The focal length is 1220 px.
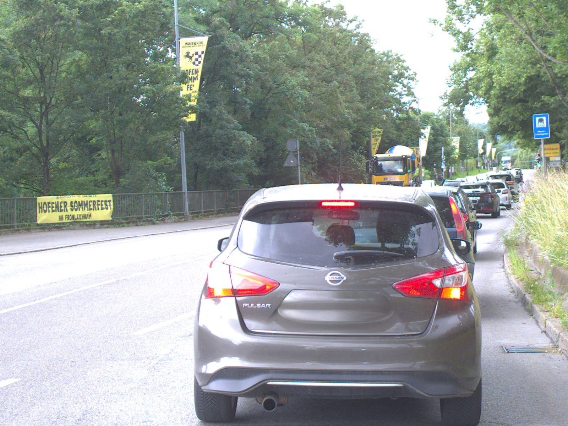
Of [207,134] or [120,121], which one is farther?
[207,134]

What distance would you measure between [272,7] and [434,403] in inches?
2606

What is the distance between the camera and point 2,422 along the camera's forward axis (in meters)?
7.80

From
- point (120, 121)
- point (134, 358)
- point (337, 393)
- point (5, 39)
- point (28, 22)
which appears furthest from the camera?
point (28, 22)

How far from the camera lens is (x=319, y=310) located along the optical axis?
6.98 m

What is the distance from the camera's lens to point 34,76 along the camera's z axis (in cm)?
4578

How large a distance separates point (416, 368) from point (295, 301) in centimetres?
79

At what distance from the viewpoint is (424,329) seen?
23.0 ft

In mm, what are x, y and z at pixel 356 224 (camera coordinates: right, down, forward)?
(429, 69, 7146)

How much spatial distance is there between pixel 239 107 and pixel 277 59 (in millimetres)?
3080

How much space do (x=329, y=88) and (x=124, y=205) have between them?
29.6 m

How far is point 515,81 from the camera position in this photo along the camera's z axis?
5199 centimetres

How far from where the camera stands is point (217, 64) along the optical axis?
55942 millimetres

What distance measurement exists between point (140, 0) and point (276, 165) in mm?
23071

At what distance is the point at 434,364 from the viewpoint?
689 cm

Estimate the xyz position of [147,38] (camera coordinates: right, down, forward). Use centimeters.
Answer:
(-516, -653, 4586)

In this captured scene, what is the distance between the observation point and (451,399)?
272 inches

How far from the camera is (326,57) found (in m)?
70.7

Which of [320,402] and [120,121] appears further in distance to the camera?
[120,121]

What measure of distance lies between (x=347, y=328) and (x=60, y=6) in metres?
39.8

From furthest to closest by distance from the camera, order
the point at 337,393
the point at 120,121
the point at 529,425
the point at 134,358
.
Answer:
the point at 120,121, the point at 134,358, the point at 529,425, the point at 337,393

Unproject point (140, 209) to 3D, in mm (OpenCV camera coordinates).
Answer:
(-5511, -134, 46686)

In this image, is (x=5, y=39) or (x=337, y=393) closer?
(x=337, y=393)
